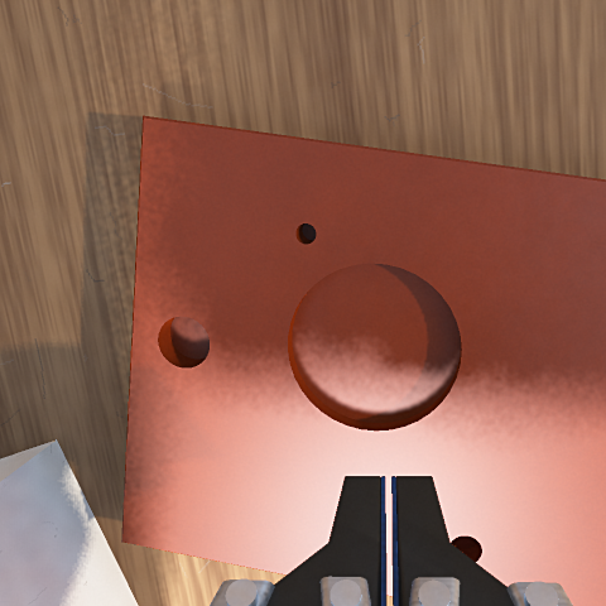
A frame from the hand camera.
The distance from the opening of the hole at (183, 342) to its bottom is 0.7 cm.
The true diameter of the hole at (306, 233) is 0.5 cm.
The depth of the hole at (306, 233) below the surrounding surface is 0.7 cm.
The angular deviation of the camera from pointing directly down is 18 deg.
